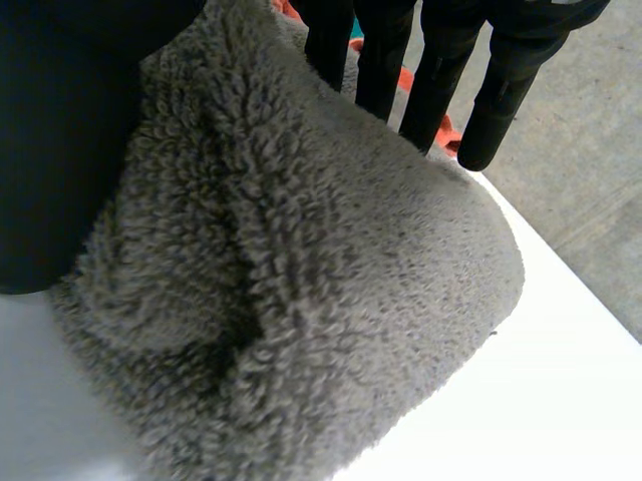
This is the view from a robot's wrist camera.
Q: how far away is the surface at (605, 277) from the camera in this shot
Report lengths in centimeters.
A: approx. 57.2 cm
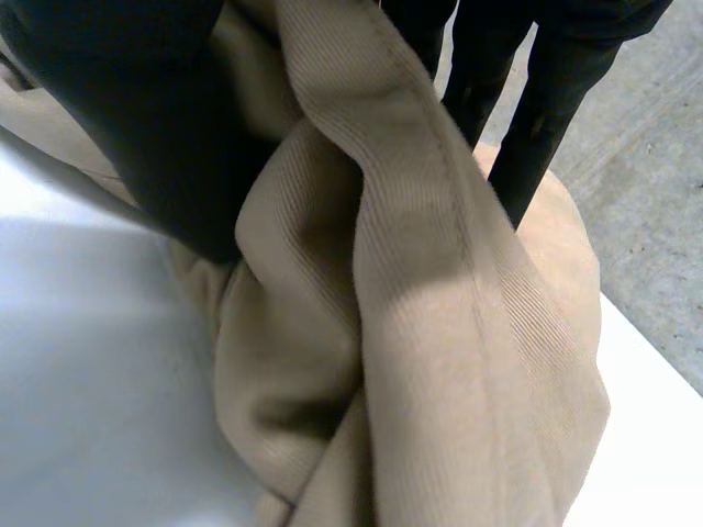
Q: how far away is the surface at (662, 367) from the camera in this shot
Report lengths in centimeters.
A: approx. 42.8 cm
